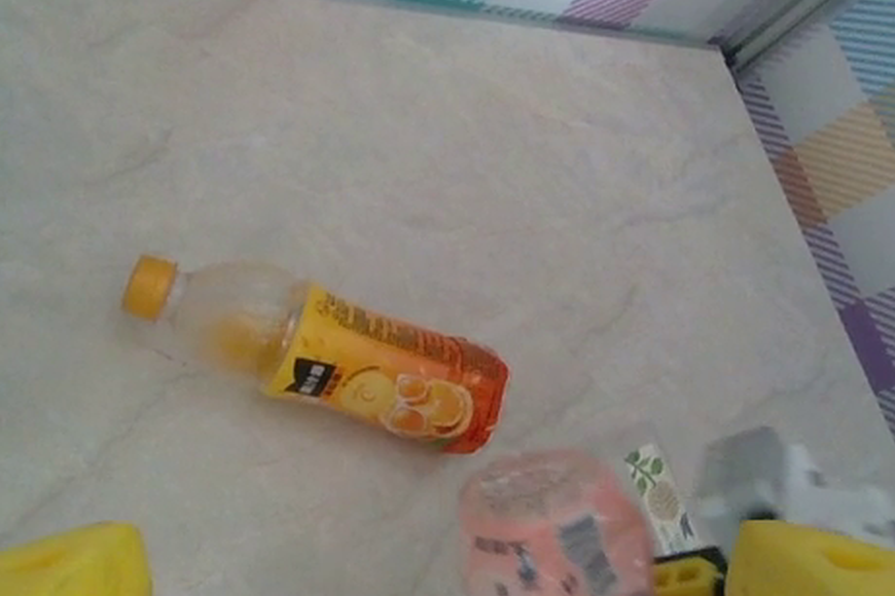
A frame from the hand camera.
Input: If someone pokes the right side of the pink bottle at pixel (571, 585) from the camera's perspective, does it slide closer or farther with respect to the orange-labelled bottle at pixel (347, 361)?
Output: Closer
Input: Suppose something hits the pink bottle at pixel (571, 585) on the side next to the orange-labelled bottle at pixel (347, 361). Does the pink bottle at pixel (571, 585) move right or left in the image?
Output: Right
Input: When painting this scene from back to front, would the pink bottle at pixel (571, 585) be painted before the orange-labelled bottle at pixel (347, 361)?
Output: No
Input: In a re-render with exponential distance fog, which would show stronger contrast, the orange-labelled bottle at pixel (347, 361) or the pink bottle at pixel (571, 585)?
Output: The pink bottle
